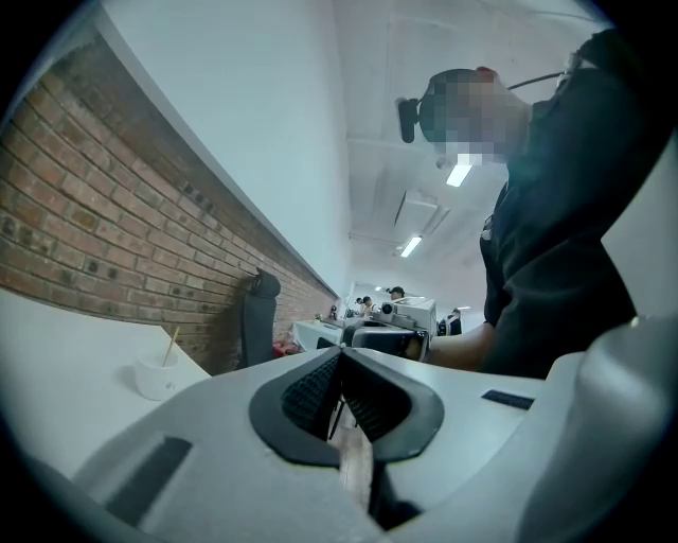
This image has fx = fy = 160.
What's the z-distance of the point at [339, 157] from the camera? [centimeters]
Roughly 187.4 centimeters from the viewpoint.
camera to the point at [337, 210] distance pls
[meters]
2.443 meters.
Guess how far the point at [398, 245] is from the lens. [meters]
That's 4.347 meters.
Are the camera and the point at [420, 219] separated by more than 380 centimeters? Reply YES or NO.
NO.
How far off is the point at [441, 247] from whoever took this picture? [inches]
Around 161.0 inches.
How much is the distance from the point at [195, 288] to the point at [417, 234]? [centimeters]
I'd say 377.1 centimeters.
